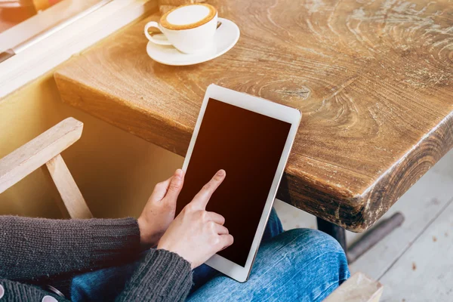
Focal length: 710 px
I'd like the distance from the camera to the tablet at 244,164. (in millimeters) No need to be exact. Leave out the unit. 944
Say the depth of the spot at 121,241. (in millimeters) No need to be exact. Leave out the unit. 991
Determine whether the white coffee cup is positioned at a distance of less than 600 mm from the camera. nope
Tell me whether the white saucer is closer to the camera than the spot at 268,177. nope
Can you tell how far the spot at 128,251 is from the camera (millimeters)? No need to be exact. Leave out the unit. 1000
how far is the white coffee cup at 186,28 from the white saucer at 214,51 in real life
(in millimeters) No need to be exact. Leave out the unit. 67
